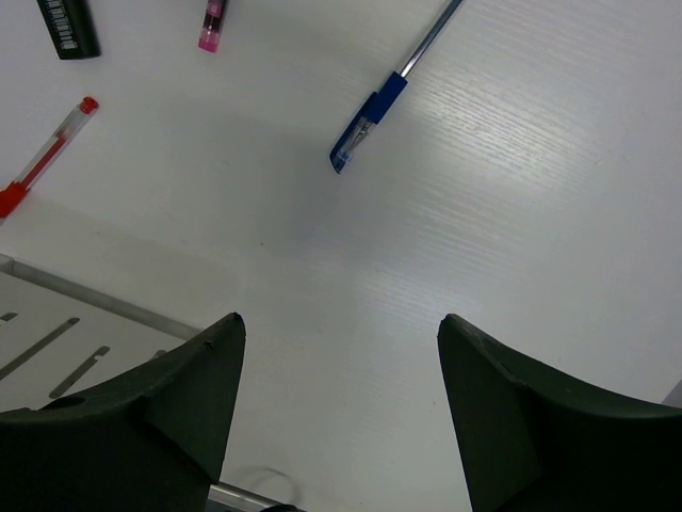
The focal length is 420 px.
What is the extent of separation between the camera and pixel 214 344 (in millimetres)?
115

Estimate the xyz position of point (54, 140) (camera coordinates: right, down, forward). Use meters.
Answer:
(-0.191, -0.079, 0.270)

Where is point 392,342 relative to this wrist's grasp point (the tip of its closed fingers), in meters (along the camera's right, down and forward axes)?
(0.035, 0.038, 0.159)

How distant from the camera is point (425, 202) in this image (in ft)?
0.871

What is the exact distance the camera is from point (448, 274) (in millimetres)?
283

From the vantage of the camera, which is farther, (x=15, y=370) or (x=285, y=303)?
(x=285, y=303)

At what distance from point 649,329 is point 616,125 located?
0.144m

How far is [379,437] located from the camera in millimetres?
344

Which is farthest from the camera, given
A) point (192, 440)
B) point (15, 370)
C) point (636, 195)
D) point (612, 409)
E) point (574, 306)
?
point (574, 306)

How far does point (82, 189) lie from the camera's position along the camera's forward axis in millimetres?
283

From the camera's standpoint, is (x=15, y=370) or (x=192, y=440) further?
(x=15, y=370)

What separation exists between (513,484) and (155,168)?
268 mm

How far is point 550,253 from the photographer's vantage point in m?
0.271

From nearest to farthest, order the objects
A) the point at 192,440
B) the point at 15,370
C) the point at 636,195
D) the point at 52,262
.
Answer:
1. the point at 192,440
2. the point at 15,370
3. the point at 636,195
4. the point at 52,262

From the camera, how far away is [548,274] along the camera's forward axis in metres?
0.277

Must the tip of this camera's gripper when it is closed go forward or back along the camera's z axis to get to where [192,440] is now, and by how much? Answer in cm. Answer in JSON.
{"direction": "back", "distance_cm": 5.1}

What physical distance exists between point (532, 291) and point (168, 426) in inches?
10.05

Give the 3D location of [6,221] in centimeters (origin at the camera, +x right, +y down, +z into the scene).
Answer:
(-24.5, -2.9, 29.7)

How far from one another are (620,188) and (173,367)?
26.7 centimetres

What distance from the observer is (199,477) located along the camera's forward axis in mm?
103

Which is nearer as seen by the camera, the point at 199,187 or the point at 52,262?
the point at 199,187

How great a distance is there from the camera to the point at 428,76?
9.34 inches

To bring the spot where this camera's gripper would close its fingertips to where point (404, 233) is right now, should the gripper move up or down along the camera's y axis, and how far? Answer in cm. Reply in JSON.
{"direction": "up", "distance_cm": 4.0}

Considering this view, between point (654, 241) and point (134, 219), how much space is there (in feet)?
1.124

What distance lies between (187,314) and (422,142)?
0.209 meters

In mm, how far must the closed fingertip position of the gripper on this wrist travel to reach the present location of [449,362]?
39

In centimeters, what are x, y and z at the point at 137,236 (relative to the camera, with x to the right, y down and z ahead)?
(-14.8, -1.7, 29.3)
